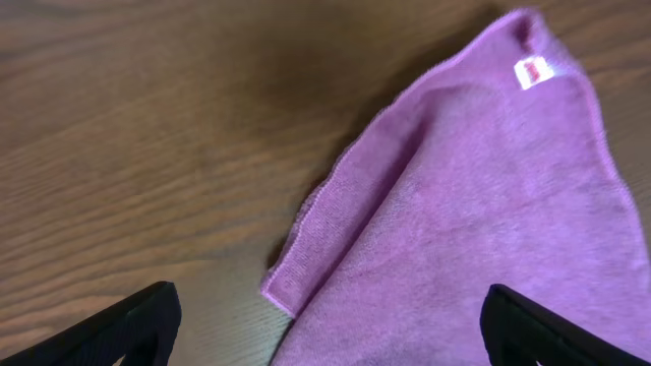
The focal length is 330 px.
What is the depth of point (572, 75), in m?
0.24
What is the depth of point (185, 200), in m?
0.25
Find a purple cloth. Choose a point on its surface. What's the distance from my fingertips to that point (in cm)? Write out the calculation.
Where the fingertips would meet: at (324, 300), depth ≈ 9.5 cm
Purple cloth: at (473, 198), depth ≈ 25.1 cm
Forward = object depth − fingertip depth = 25.1 − 9.5 = 15.6 cm
Right of the fingertips ≈ 11.2 cm
Down from the fingertips ≈ -2.2 cm
Total distance = √(forward² + right² + down²) = √(15.6² + 11.2² + (-2.2)²) = 19.3 cm
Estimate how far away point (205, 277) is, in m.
0.25
